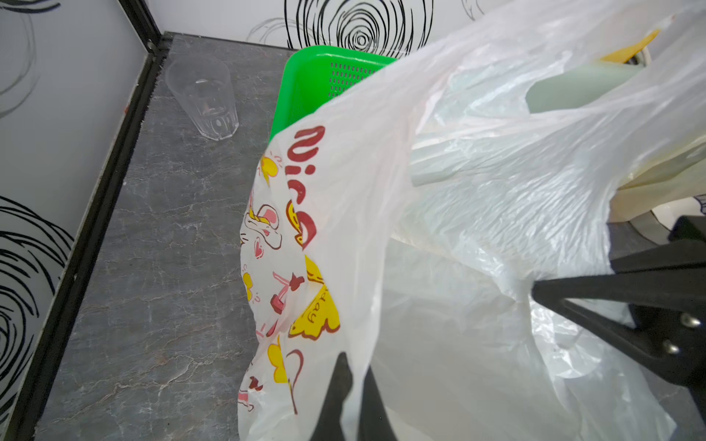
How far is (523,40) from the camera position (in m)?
0.102

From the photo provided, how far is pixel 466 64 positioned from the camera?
0.101 meters

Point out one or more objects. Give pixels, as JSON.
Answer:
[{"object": "white printed plastic bag", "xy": [382, 229]}]

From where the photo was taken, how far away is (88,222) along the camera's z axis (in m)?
0.381

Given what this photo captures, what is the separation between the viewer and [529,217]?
16.5cm

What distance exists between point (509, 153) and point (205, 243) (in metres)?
0.374

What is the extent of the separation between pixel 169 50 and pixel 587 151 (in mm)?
663

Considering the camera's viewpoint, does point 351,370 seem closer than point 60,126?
Yes

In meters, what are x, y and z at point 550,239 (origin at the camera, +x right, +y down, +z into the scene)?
(0.134, 0.010, 0.165)

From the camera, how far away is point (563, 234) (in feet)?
0.527

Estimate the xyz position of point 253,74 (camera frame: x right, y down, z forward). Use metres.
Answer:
(-0.191, -0.272, 0.483)

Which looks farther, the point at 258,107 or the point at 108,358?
the point at 258,107

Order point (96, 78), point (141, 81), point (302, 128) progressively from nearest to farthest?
1. point (302, 128)
2. point (96, 78)
3. point (141, 81)

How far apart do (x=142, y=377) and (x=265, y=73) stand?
19.56 inches

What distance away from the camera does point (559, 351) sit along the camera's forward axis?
0.621 feet

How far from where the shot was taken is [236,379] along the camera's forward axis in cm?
30.2

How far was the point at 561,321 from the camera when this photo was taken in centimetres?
18.7

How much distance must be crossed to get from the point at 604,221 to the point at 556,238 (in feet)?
0.081
